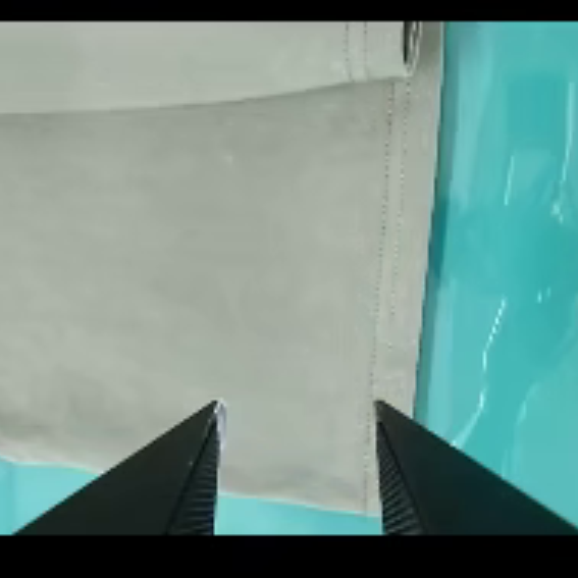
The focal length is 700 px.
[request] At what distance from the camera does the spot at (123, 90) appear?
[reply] About 300 mm.
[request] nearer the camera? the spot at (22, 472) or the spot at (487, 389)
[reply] The spot at (487, 389).
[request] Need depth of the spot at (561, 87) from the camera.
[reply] About 260 mm.
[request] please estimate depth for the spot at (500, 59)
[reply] About 263 mm.
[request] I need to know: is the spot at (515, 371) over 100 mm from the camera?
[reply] Yes.
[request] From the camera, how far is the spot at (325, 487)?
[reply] About 324 mm.
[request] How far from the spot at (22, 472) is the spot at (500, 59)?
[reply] About 307 mm.
